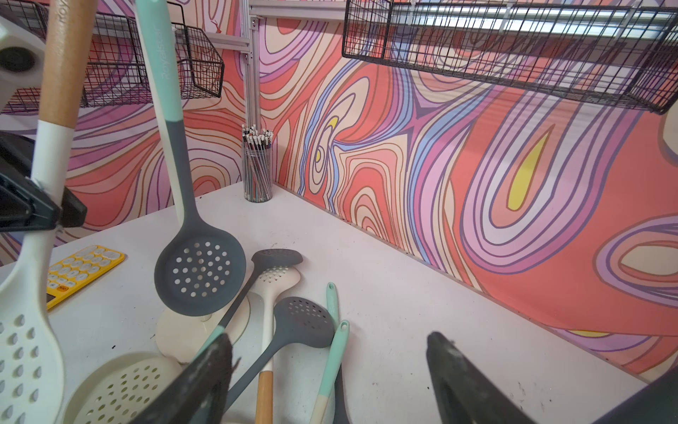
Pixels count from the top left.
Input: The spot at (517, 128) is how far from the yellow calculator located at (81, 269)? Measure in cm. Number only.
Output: 82.8
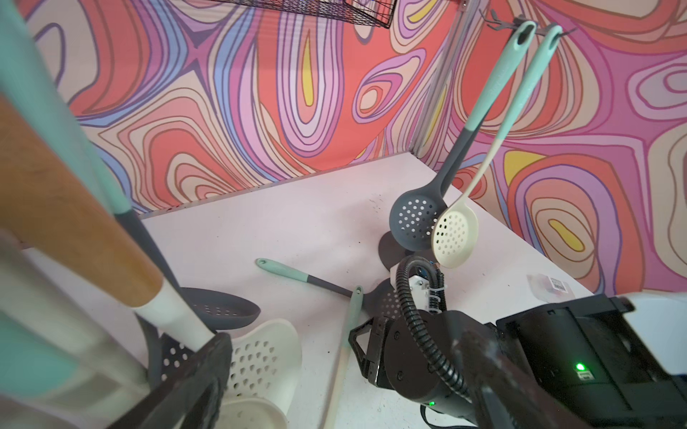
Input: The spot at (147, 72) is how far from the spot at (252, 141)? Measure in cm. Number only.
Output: 21.7
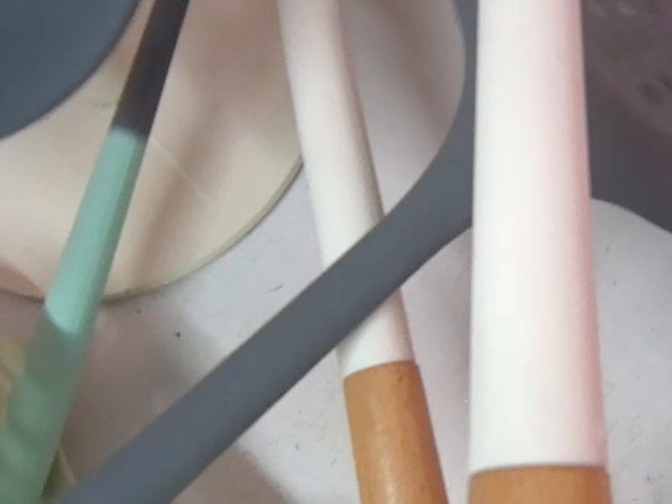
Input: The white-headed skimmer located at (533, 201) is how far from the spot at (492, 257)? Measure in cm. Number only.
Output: 1.0
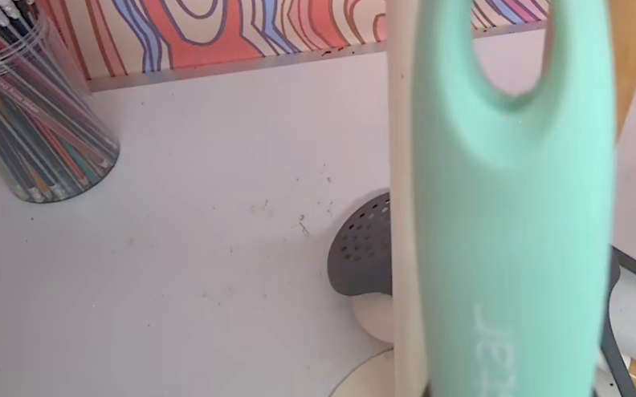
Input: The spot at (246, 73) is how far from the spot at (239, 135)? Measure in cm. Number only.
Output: 8.8
